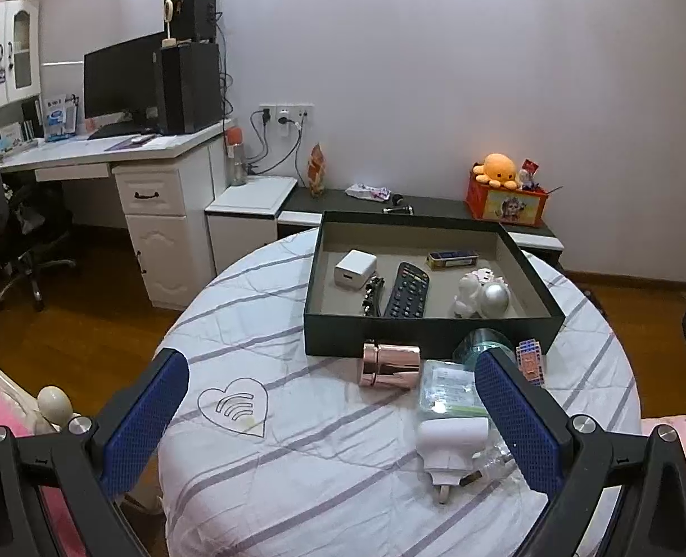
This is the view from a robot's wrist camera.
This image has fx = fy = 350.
the point at (391,62) distance from lens = 124.6 centimeters.
farther object (the rose-gold cylinder at (389,366) | the striped cloth at (281,471)) = The rose-gold cylinder.
the dark open box at (427,339) depth = 33.1 centimeters.
depth order the monitor at (123,78) vs the white plug at (450,443) - farther = The monitor.
